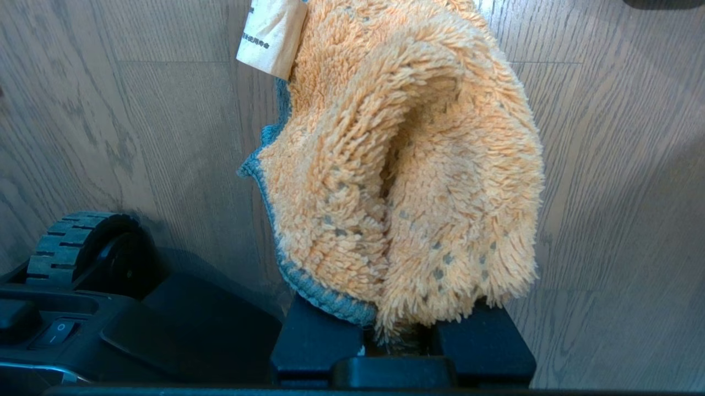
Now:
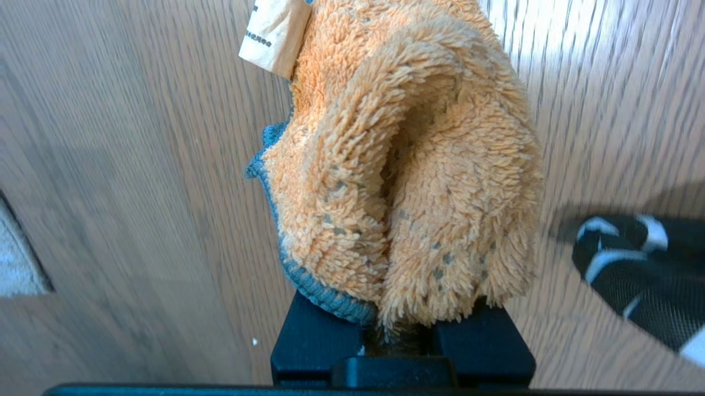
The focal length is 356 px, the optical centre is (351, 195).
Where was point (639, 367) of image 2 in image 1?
[602, 115]
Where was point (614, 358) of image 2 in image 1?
[587, 109]
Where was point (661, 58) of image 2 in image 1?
out of view
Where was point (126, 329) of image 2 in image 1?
[100, 145]
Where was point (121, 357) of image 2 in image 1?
[86, 190]
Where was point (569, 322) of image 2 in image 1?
[560, 73]
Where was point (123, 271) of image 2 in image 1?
[113, 54]
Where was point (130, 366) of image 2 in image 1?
[97, 201]
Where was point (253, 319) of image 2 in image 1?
[269, 105]
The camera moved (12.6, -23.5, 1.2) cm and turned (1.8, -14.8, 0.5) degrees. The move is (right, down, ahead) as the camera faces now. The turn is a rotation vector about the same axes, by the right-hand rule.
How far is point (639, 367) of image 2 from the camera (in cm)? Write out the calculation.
Same point in image 1: (602, 115)
Lens distortion: too large to triangulate
Estimated depth ≈ 30.4 cm
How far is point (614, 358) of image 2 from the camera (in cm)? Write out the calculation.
Same point in image 1: (587, 109)
Lens distortion: too large to triangulate
Estimated depth ≈ 30.7 cm
